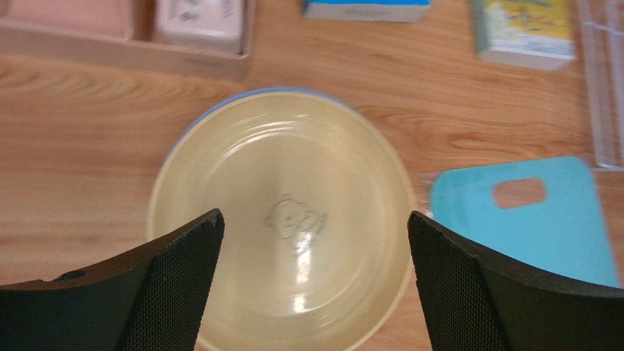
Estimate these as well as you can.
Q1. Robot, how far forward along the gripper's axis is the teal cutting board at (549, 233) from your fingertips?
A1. approximately 4.2 in

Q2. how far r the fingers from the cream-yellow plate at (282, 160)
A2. approximately 5.4 in

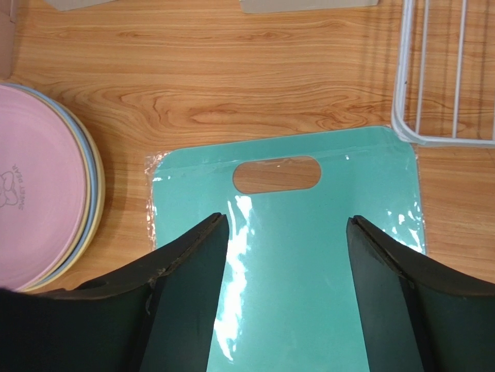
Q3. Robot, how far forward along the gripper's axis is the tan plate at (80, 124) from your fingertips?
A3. approximately 6.5 in

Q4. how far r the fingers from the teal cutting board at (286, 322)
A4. approximately 7.4 in

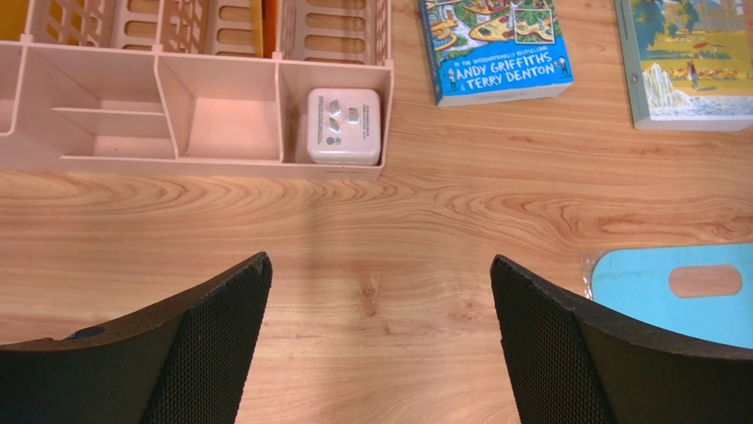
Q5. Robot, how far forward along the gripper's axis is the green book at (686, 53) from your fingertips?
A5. approximately 11.9 in

